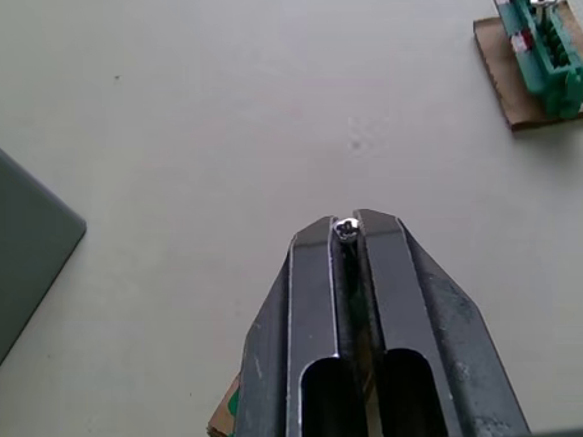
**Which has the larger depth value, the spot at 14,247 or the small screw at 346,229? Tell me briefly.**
Looks like the spot at 14,247.

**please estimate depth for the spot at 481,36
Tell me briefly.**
Roughly 14.4 centimetres.

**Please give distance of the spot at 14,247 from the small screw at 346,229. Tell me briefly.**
Estimated: 8.7 centimetres.

